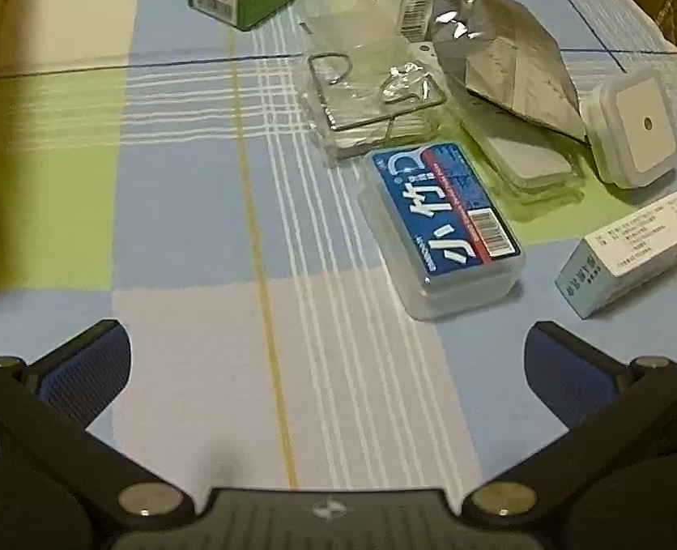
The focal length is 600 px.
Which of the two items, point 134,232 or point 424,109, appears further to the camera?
point 424,109

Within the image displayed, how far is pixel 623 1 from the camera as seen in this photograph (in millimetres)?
483

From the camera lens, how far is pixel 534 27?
0.346m

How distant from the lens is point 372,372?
261mm

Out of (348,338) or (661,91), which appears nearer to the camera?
(348,338)

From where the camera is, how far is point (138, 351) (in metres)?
0.252

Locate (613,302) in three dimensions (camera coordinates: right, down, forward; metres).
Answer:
(0.144, 0.019, 0.294)

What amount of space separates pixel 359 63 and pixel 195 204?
0.471 ft

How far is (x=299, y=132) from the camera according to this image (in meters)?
0.338

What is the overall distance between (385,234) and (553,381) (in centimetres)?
17.0

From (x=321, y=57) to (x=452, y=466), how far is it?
0.261 metres

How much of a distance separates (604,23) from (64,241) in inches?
17.94

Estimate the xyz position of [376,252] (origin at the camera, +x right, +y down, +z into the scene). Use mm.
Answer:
(19, -11, 297)

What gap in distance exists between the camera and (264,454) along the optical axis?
0.773 ft

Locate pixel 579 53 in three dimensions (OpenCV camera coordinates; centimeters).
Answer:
(19.1, -16.8, 42.1)

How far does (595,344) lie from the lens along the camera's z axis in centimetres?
28.0

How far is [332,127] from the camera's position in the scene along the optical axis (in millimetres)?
326

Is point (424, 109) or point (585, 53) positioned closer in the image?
point (424, 109)

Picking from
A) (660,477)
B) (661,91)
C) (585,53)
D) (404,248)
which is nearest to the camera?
(660,477)

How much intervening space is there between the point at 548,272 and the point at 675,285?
0.082m

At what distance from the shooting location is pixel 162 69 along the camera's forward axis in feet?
1.167

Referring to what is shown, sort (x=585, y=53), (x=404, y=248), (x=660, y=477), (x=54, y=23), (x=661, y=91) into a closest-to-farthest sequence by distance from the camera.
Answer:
(x=660, y=477), (x=404, y=248), (x=661, y=91), (x=54, y=23), (x=585, y=53)

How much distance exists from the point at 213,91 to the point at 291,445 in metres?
0.219
